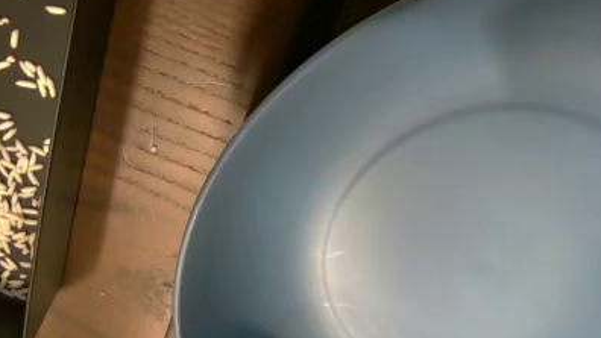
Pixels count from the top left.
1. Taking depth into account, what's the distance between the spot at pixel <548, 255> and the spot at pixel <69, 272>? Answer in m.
0.181 m or so.
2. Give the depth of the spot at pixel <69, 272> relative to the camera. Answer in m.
It's roughly 0.191 m from the lens.
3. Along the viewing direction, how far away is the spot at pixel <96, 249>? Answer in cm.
Its depth is about 18.7 cm.
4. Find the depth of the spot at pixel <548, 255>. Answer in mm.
Roughly 177 mm.
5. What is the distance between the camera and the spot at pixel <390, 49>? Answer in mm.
The camera is 126 mm from the spot at pixel <390, 49>.
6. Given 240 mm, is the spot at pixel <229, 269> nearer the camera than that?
yes
